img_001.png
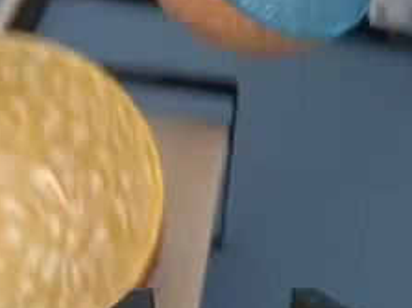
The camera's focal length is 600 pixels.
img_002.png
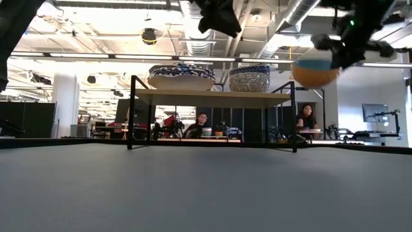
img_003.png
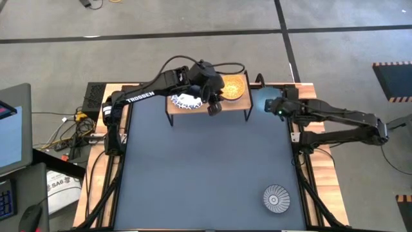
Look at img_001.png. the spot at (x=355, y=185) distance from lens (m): 0.442
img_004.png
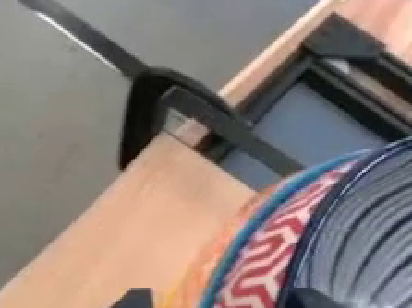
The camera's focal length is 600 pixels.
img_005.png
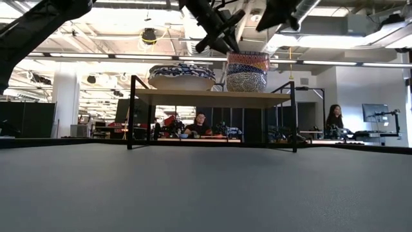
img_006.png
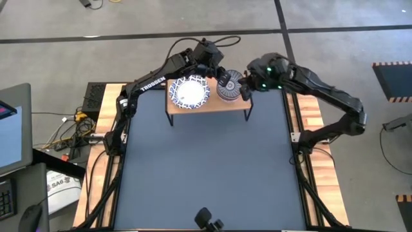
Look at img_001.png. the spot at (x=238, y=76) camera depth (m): 0.496
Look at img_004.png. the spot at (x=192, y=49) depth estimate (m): 1.690
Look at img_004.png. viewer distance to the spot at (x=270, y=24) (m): 1.838
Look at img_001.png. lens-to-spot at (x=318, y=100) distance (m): 0.482
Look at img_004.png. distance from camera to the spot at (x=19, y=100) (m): 1.439
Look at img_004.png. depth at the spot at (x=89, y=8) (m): 1.693
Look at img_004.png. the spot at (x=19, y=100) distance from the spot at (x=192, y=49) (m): 0.509
